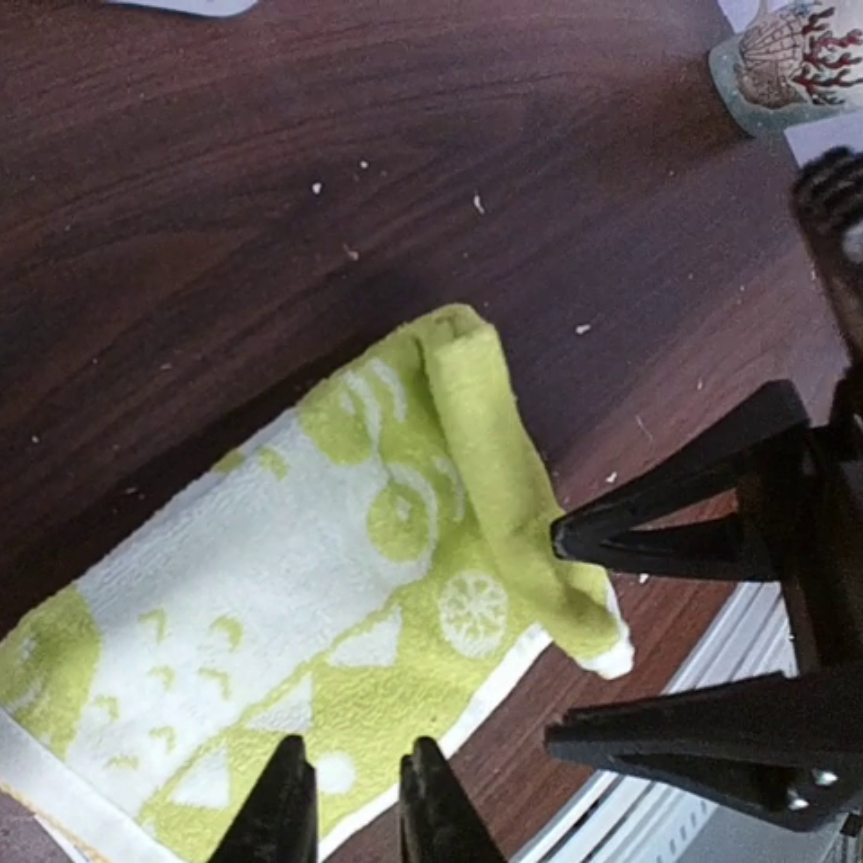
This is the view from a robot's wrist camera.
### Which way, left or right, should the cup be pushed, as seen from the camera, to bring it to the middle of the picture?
Left

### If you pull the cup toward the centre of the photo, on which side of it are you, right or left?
Left

